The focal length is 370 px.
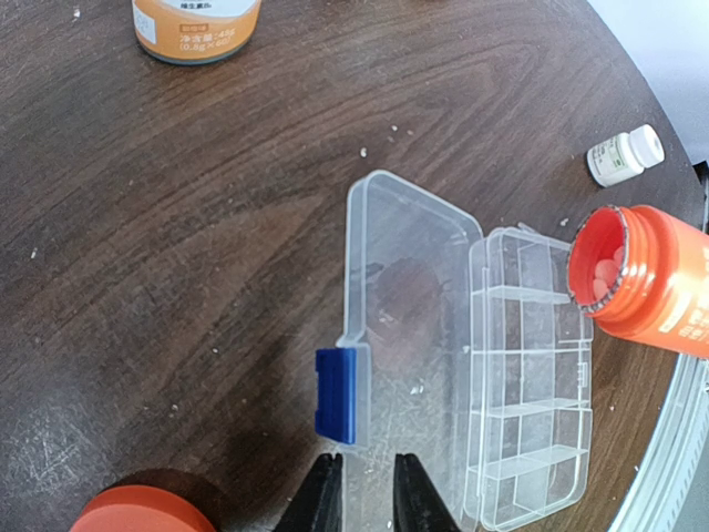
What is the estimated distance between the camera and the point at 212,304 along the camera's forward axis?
0.374 ft

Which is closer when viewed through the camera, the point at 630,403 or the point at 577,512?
the point at 577,512

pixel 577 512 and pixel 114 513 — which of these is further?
pixel 577 512

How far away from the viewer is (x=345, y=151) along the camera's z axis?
0.143 meters

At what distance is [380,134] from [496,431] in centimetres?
13.0

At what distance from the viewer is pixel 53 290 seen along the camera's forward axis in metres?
0.093

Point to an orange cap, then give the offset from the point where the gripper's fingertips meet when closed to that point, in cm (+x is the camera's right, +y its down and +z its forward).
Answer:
(145, 508), offset (-6.2, 1.2, -1.5)

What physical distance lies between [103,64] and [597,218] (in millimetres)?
201

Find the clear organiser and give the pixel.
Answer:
(530, 366)

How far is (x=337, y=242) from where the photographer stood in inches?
5.31

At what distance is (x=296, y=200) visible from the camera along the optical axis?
132 millimetres

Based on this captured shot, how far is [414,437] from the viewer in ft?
0.424

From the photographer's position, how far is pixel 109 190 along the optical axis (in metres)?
0.105

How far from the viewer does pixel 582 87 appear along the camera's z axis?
242mm

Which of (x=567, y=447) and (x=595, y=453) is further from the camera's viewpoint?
(x=595, y=453)

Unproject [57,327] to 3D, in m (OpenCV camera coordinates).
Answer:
(-0.099, 0.016, 0.091)

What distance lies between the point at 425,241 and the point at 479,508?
107 mm

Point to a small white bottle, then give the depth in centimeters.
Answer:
(626, 155), 18.7 centimeters

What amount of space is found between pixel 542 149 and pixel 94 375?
0.242 m

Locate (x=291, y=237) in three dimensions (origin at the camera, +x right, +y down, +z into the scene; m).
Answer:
(-0.025, -0.014, 0.128)

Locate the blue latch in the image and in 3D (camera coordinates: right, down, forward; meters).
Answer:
[336,394], at (-0.007, 0.029, 0.091)
